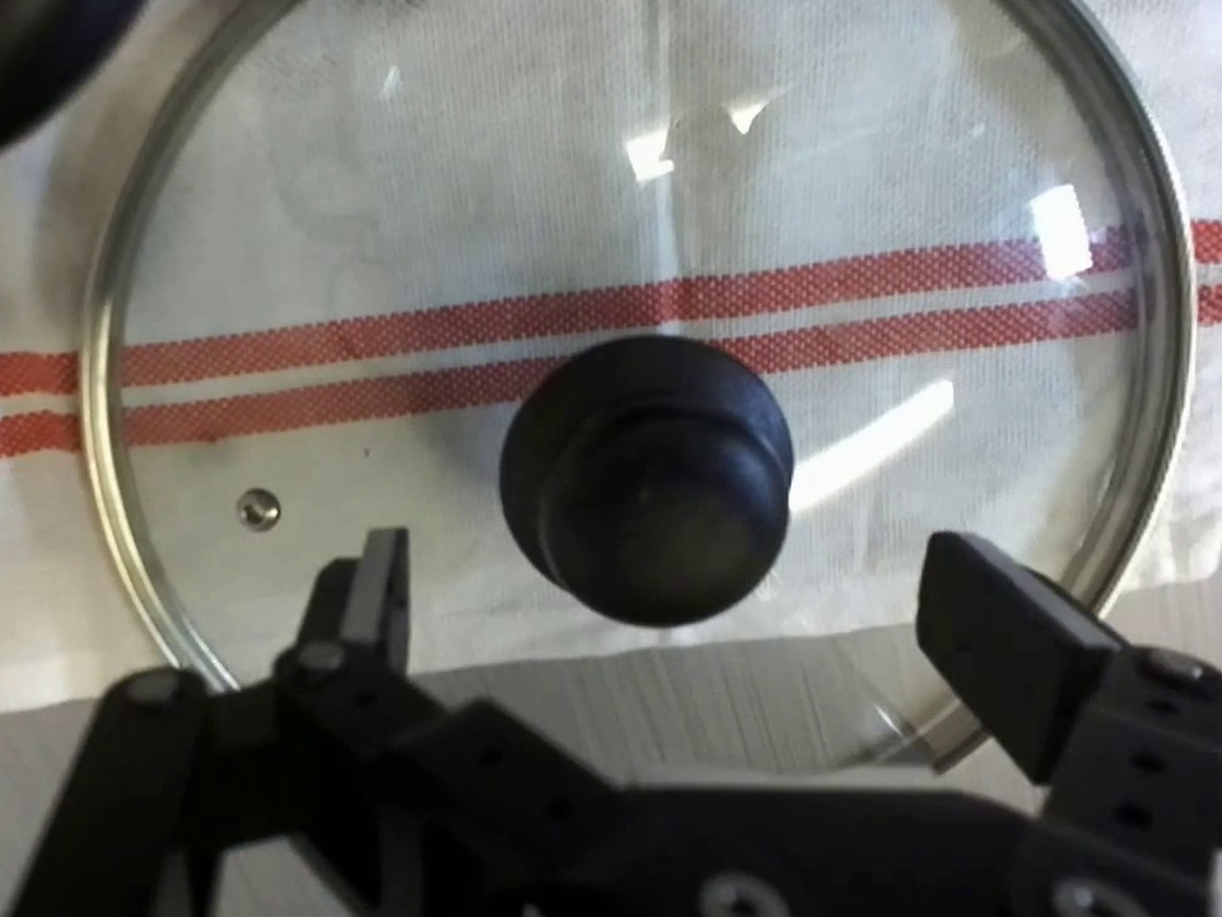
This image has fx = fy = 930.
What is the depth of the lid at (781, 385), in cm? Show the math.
Actual size ≈ 25.8 cm
Edge pixels: (84, 385), (1186, 385)
Size in pixels = 1186 − 84 = 1102 px
Depth = focal length × actual size / size in pixels = 930 × 25.8 / 1102 = 21.8 cm
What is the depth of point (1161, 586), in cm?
23.7
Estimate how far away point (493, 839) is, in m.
0.082
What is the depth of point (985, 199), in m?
0.207
